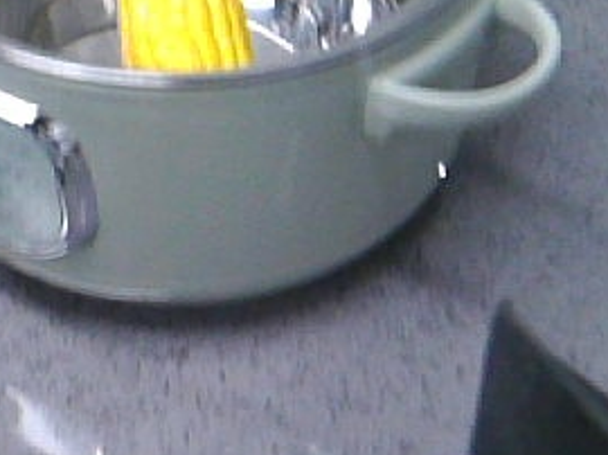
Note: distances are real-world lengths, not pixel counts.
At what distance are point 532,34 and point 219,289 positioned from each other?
13.8 centimetres

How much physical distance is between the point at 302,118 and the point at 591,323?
167mm

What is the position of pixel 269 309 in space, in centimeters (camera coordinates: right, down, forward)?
(-1.4, 3.2, 44.1)

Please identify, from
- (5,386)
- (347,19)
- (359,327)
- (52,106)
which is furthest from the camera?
(347,19)

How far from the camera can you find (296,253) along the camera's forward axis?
15.76 inches

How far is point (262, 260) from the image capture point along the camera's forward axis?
0.396 m

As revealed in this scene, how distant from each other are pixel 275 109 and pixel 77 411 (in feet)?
0.471

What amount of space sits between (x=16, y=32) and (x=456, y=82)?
8.16 inches

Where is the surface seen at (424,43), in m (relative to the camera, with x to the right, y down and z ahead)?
(0.038, -0.059, 0.360)

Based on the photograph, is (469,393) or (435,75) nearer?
(435,75)

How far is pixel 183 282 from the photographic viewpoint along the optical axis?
1.295 ft

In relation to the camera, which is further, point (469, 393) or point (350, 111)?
point (469, 393)

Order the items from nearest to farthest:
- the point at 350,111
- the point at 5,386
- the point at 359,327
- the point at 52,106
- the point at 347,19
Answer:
the point at 52,106 < the point at 350,111 < the point at 5,386 < the point at 359,327 < the point at 347,19

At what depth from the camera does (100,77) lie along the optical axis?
1.061 feet

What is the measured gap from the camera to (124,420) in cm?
40.5

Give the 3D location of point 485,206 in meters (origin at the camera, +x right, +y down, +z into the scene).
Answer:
(0.076, -0.010, 0.487)

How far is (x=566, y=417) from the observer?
101 mm

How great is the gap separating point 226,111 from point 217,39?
0.078 m

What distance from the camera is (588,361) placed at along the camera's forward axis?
0.442 metres

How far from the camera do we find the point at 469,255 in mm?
468

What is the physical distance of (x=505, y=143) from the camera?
1.676 feet

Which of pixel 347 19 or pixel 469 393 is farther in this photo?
pixel 347 19
